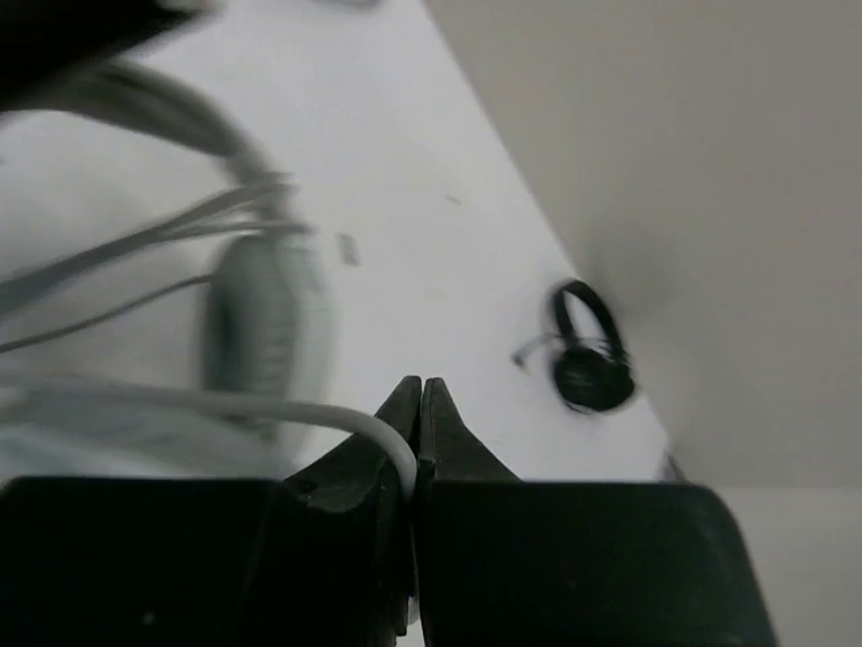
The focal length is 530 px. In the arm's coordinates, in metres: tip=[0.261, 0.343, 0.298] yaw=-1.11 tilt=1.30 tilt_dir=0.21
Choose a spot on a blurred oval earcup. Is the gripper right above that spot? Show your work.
Blurred oval earcup: at (263, 310)
Spot straight below the gripper: (151, 450)
Gap right in the picture ~ 0.003 m
Gap up in the picture ~ 0.059 m
Picture right, in the arm's axes = (cos(yaw), sin(yaw)) = (cos(-1.11), sin(-1.11)) = (0.445, -0.896)
Picture up, in the arm's axes = (-sin(yaw), cos(yaw)) = (0.896, 0.445)
Move = gap right * picture right + gap up * picture up = 0.003 * (0.445, -0.896) + 0.059 * (0.896, 0.445) = (0.054, 0.024) m
New position = tip + move = (0.261, 0.343) + (0.054, 0.024) = (0.315, 0.367) m
Length of the move = sqrt(0.054**2 + 0.024**2) = 0.059 m
Lined up (within 0.02 m)? 0.059 >= 0.02, so no
